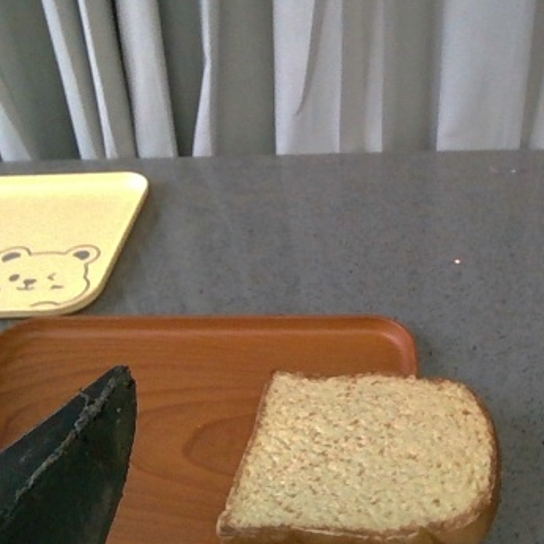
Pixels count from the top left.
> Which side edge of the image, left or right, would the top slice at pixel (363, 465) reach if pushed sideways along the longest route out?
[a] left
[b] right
[a]
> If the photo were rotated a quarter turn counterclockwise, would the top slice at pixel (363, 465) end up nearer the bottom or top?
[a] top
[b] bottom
[a]
